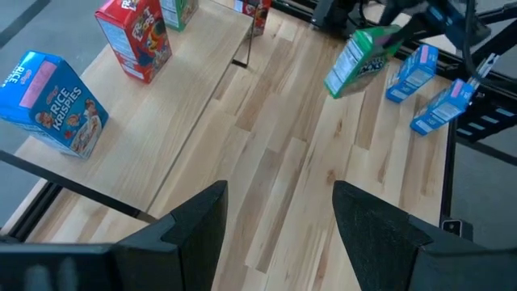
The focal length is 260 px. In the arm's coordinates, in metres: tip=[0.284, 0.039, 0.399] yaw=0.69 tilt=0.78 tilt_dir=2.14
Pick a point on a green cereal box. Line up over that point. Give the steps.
Green cereal box: pixel (361, 61)
Spot straight below the gripper: (239, 250)
Gap right in the picture ≈ 0.165 m
Gap up in the picture ≈ 0.257 m
Picture right, in the arm's axes = (cos(yaw), sin(yaw)) = (cos(0.69), sin(0.69)) = (0.771, 0.637)
Picture up, in the arm's axes = (-sin(yaw), cos(yaw)) = (-0.637, 0.771)
Move = gap right · picture right + gap up · picture up = 0.165 · (0.771, 0.637) + 0.257 · (-0.637, 0.771) = (-0.036, 0.303) m
Goal = tip + move = (0.284, 0.039) + (-0.036, 0.303) = (0.248, 0.342) m
Distance to move = √((-0.036)² + 0.303²) = 0.305 m
Already lined up (within 0.02 m)? 0.305 ≥ 0.02, so no
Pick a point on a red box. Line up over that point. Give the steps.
Red box: pixel (130, 18)
Spot straight below the gripper: (239, 250)
Gap right in the picture ≈ -0.153 m
Gap up in the picture ≈ 0.242 m
Picture right, in the arm's axes = (cos(yaw), sin(yaw)) = (cos(0.69), sin(0.69)) = (0.771, 0.637)
Picture up, in the arm's axes = (-sin(yaw), cos(yaw)) = (-0.637, 0.771)
Move = gap right · picture right + gap up · picture up = -0.153 · (0.771, 0.637) + 0.242 · (-0.637, 0.771) = (-0.272, 0.089) m
Goal = tip + move = (0.284, 0.039) + (-0.272, 0.089) = (0.012, 0.128) m
Distance to move = √((-0.272)² + 0.089²) = 0.286 m
Already lined up (within 0.02 m)? 0.286 ≥ 0.02, so no
